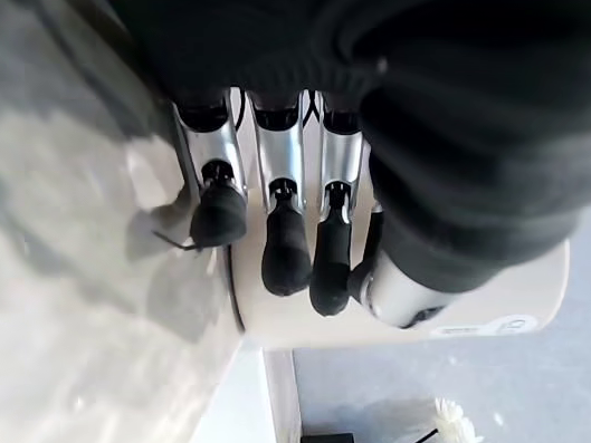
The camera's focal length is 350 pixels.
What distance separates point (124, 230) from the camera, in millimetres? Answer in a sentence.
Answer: Point (124, 230) appears at a camera distance of 80 millimetres.
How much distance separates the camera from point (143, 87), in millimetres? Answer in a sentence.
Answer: The camera is separated from point (143, 87) by 89 millimetres.
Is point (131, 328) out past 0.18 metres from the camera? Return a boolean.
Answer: false
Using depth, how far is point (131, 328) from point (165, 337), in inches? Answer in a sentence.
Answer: Point (131, 328) and point (165, 337) sit about 0.6 inches from each other.
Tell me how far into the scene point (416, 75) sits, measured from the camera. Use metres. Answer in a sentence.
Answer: The camera is separated from point (416, 75) by 0.053 metres.
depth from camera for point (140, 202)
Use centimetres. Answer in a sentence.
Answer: The camera sees point (140, 202) at a depth of 8.7 centimetres.
